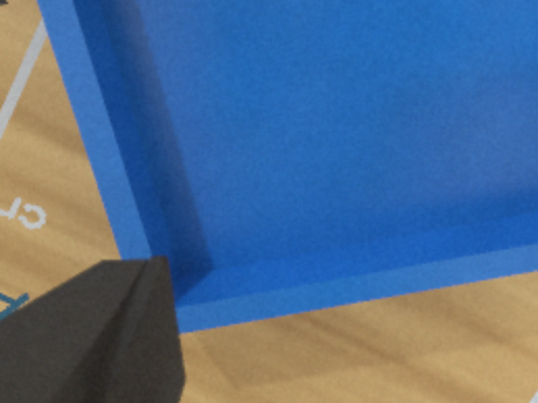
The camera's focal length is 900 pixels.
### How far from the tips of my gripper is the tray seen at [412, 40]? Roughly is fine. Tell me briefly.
Roughly 0.05 metres.

